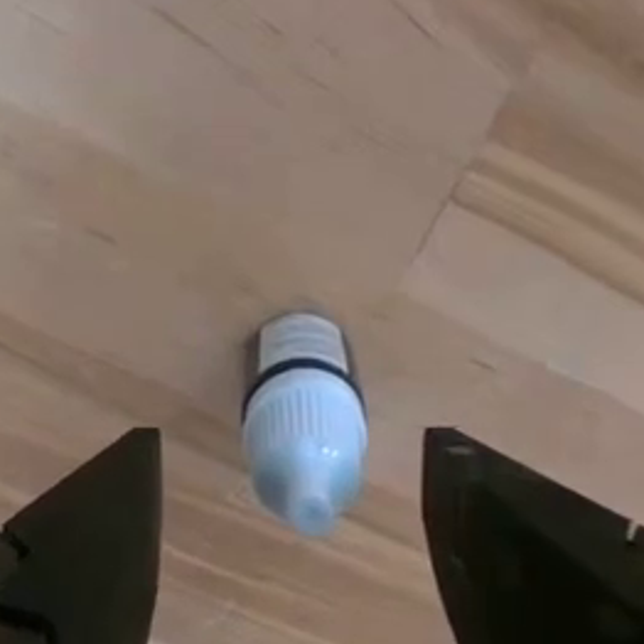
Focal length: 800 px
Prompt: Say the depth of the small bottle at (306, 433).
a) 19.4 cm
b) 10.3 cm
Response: b

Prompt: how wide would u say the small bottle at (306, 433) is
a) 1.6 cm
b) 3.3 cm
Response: a

